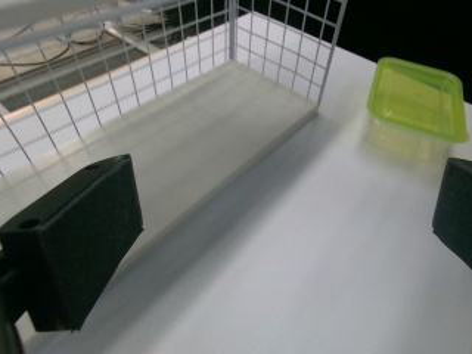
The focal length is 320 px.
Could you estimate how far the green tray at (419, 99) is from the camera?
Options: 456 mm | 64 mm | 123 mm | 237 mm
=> 456 mm
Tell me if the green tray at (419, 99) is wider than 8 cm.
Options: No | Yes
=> Yes
